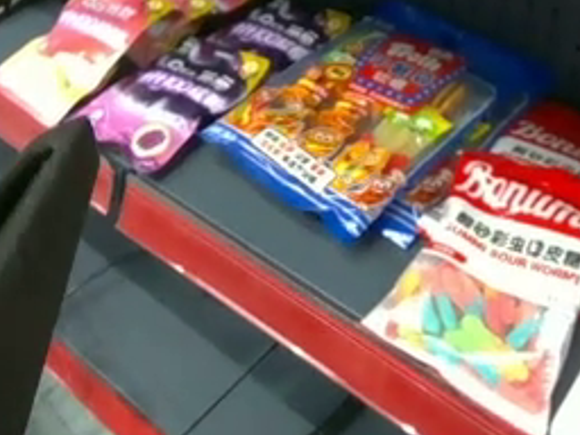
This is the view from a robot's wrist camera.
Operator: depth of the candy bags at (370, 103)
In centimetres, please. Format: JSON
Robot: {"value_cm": 58.6}
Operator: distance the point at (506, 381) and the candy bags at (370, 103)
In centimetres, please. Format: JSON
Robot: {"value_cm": 24.6}
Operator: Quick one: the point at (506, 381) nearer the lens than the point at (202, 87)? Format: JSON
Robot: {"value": true}
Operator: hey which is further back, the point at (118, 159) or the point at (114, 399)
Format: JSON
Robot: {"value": "point at (114, 399)"}
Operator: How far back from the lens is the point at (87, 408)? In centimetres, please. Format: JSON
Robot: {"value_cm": 98.2}
